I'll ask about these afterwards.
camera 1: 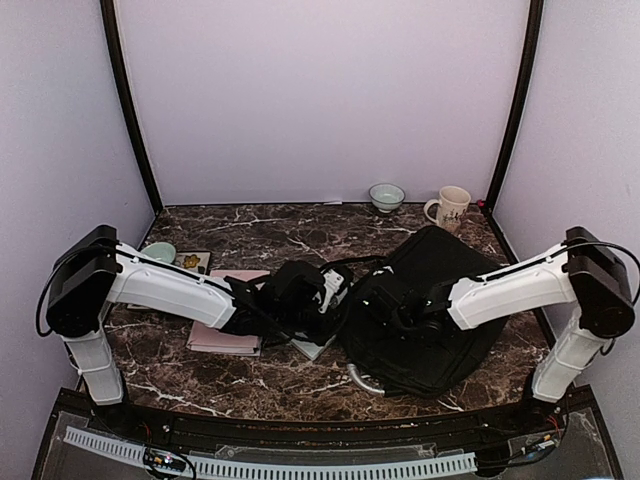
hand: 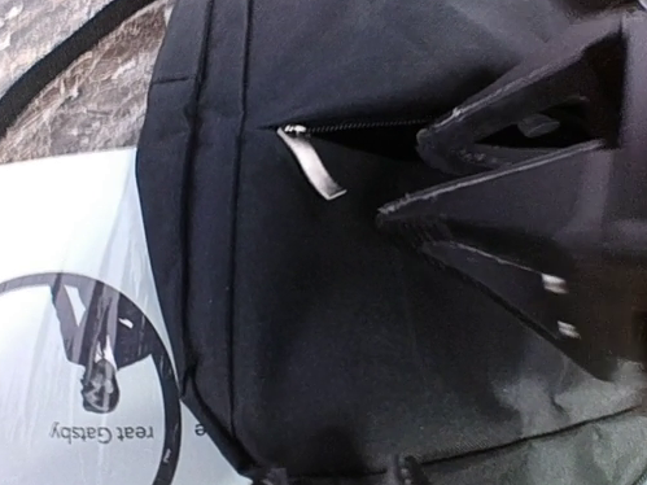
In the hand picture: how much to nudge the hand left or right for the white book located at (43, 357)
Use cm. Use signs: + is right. -10.7
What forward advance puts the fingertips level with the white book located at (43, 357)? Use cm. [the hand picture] 4.3
